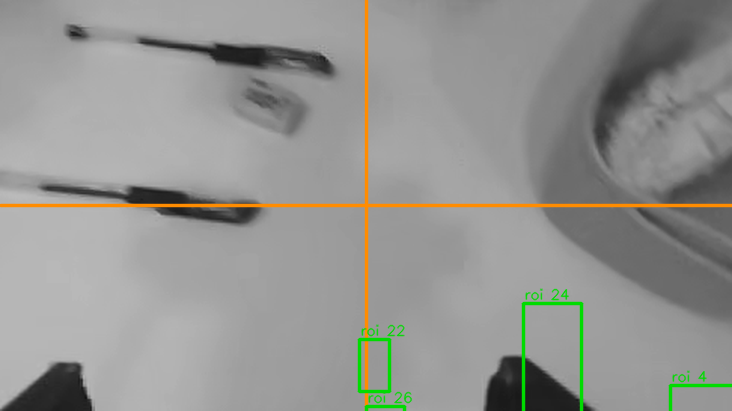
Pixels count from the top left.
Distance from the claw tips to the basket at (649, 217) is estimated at 24.1 centimetres.
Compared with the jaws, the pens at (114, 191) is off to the left.
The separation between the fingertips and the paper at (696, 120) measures 32.3 centimetres.
